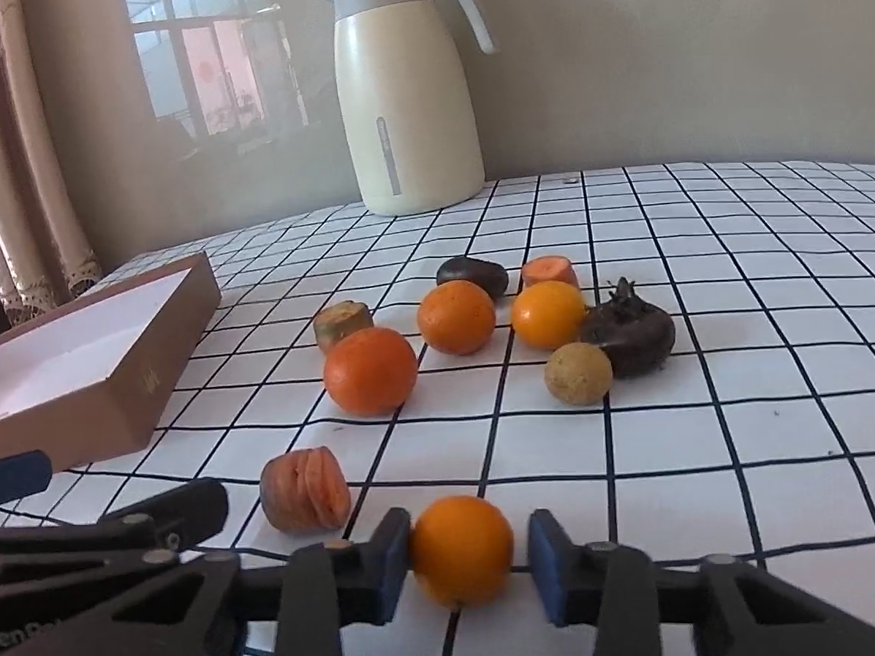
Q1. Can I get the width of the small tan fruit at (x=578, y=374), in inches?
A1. approx. 1.1 in

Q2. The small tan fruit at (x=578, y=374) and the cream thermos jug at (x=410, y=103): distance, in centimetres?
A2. approx. 36.7 cm

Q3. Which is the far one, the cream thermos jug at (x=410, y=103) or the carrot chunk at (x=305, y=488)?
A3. the cream thermos jug

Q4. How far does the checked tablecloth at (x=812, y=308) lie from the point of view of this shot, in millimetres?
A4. approx. 253 mm

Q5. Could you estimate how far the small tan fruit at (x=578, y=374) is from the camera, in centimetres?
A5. approx. 21.3 cm

